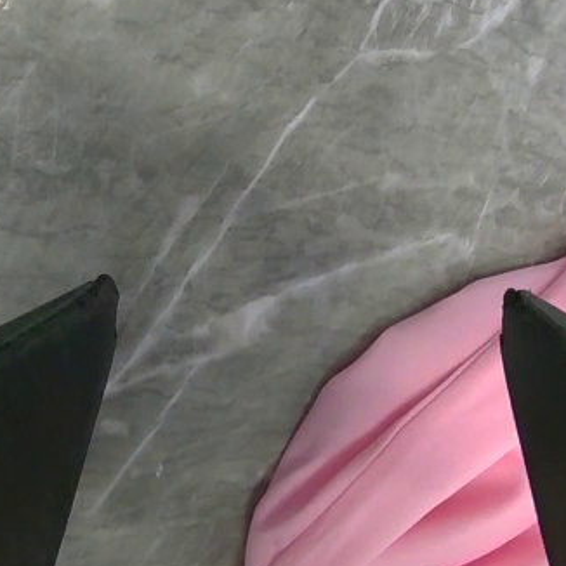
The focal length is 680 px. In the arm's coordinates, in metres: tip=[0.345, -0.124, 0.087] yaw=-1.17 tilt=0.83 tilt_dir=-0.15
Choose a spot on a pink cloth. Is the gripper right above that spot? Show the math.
Pink cloth: pixel (396, 523)
Where the gripper would land: (200, 235)
Offset right in the picture ≈ 0.052 m
Offset up in the picture ≈ -0.097 m
Picture right, in the arm's axes = (cos(yaw), sin(yaw)) = (cos(-1.17), sin(-1.17)) = (0.390, -0.921)
Picture up, in the arm's axes = (-sin(yaw), cos(yaw)) = (0.921, 0.390)
Move = offset right · picture right + offset up · picture up = 0.052 · (0.390, -0.921) + (-0.097) · (0.921, 0.390) = (-0.069, -0.086) m
Goal = tip + move = (0.345, -0.124) + (-0.069, -0.086) = (0.276, -0.210) m
Length of the move = √((-0.069)² + (-0.086)²) = 0.110 m
Lined up (within 0.02 m)? 0.110 ≥ 0.02, so no
